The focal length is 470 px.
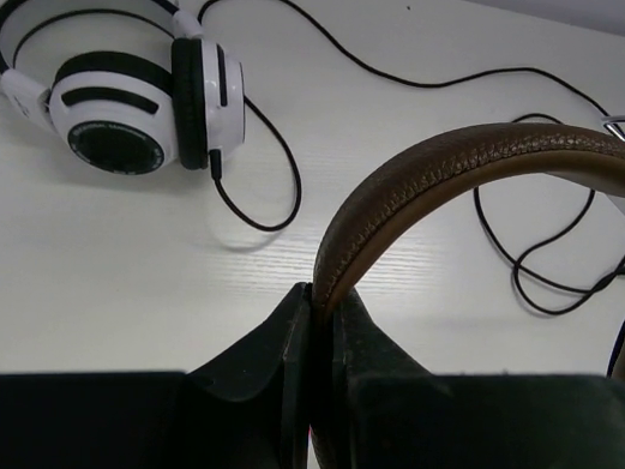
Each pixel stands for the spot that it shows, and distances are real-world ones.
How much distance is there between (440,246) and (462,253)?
2.5 centimetres

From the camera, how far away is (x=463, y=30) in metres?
0.54

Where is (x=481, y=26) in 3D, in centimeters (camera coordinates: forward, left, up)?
(55.2, -20.3, 24.9)

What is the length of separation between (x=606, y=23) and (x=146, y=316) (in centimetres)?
66.4

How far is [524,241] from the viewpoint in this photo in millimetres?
487

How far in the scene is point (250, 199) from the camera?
0.43 meters

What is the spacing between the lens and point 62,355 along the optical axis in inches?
14.20

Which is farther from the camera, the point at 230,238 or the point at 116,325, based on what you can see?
the point at 230,238

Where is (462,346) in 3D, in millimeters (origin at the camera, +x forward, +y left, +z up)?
(439, -144, -107)

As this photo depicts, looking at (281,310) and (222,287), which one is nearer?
(281,310)

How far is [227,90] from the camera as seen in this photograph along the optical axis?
0.35 m

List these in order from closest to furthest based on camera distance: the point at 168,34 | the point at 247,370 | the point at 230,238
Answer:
the point at 247,370 → the point at 230,238 → the point at 168,34

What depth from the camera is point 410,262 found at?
44.9cm

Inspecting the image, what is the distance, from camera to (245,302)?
40.3 cm

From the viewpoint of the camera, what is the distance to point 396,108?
19.37 inches

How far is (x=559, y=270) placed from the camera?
48.8cm

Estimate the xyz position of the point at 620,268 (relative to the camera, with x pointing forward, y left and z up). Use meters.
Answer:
(0.506, -0.349, -0.038)

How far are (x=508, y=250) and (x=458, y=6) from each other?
300mm

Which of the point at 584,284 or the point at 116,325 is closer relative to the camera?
the point at 116,325

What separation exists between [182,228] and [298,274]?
0.11 m

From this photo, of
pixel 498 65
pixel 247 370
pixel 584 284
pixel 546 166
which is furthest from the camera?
pixel 498 65

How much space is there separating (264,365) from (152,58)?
0.42m
